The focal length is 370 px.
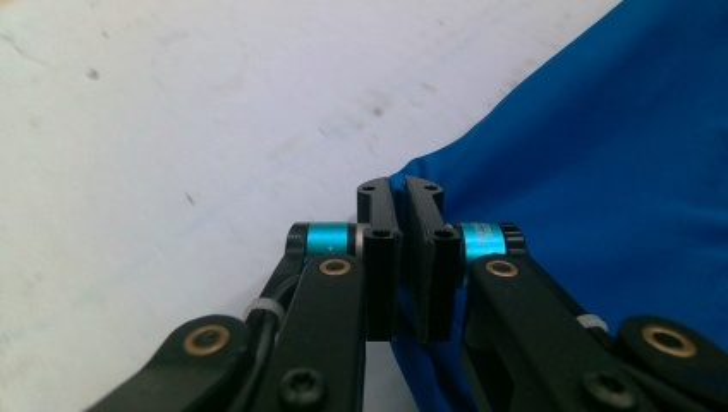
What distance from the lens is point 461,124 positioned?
0.597 feet

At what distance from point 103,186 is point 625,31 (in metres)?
0.248

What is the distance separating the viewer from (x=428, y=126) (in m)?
0.181

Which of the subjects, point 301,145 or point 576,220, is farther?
point 301,145

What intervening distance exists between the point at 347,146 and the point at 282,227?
4.9cm

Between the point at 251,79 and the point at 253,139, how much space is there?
1.63 inches

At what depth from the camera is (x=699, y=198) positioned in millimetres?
155

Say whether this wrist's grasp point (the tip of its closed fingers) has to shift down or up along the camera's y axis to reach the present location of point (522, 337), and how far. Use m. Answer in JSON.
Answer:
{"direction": "down", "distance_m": 0.018}

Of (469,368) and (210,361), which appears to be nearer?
(210,361)

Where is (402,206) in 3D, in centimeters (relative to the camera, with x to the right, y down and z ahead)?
(1.2, 0.0, 11.7)

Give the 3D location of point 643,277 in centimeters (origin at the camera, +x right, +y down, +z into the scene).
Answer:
(9.9, 2.5, 13.1)

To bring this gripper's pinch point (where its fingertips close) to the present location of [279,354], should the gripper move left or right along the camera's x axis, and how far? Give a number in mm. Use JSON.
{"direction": "left", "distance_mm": 22}

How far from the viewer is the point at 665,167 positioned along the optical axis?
16.5 centimetres

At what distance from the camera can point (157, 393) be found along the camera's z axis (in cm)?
4.8

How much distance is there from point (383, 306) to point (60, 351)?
0.386ft

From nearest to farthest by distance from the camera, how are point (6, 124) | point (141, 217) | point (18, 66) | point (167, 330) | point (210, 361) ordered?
1. point (210, 361)
2. point (167, 330)
3. point (141, 217)
4. point (6, 124)
5. point (18, 66)

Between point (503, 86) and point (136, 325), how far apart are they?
0.649ft

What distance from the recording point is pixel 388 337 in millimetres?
90

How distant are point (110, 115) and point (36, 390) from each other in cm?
12.1

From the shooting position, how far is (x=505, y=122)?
16.1 centimetres

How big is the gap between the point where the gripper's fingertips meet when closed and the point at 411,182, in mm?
10

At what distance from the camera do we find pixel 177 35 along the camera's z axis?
21.1 cm

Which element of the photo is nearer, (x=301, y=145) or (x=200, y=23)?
(x=301, y=145)

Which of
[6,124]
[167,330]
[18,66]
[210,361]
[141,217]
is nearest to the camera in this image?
[210,361]

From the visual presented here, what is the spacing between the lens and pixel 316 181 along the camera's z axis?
0.536 ft

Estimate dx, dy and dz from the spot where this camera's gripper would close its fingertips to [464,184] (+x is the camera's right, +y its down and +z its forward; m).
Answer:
(0.031, -0.011, 0.041)

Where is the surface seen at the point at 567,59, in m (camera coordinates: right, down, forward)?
(0.094, -0.068, 0.171)
